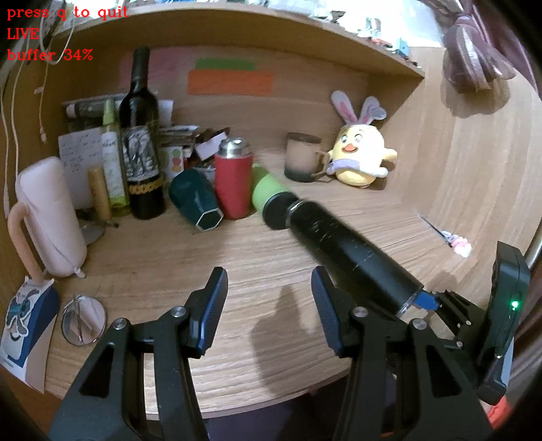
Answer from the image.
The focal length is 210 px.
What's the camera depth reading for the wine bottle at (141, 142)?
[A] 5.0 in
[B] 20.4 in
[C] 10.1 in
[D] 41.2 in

[C]

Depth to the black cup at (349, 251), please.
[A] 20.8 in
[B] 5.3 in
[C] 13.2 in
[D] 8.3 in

[D]

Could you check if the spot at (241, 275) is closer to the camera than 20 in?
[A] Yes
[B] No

[A]

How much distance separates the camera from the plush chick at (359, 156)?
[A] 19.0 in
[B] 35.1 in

[A]

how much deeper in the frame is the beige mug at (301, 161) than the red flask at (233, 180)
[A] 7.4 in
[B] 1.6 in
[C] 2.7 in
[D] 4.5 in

[A]

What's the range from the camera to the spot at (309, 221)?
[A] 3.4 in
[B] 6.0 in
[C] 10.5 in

[C]

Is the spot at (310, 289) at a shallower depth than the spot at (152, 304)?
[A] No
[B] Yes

[A]

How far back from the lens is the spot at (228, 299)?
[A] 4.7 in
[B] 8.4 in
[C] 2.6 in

[B]

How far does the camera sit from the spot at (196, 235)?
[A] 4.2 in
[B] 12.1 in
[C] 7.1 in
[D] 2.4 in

[B]

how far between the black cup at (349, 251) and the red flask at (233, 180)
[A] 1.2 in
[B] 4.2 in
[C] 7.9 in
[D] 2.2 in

[C]

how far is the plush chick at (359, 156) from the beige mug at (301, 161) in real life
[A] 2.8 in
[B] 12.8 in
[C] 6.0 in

[C]

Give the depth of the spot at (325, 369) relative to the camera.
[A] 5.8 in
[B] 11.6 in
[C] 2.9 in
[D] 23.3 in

[A]

